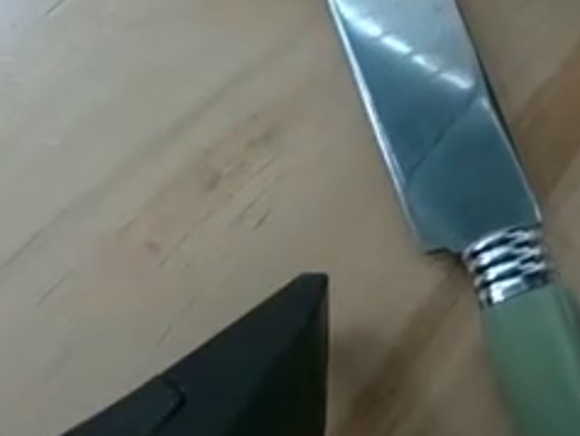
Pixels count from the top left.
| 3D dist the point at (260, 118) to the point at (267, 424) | 6 centimetres |
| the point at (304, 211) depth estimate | 12 centimetres |
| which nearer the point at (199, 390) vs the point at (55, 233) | the point at (199, 390) |
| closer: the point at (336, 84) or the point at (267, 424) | the point at (267, 424) |
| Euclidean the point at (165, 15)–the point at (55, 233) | 4 centimetres |
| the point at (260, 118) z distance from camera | 13 centimetres |
